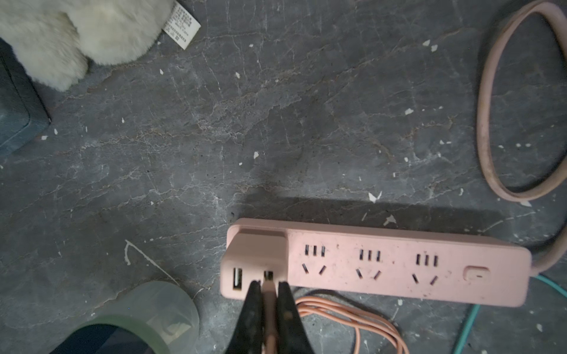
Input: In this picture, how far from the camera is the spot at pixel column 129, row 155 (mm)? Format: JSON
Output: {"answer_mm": 191}
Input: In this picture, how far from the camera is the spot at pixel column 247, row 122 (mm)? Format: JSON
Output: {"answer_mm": 181}
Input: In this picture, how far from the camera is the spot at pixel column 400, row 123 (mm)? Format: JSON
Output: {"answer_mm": 173}
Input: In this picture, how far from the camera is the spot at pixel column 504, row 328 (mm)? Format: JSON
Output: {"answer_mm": 183}
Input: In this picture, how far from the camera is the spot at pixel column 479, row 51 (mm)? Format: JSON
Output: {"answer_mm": 164}
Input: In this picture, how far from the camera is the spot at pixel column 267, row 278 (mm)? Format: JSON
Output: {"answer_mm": 118}
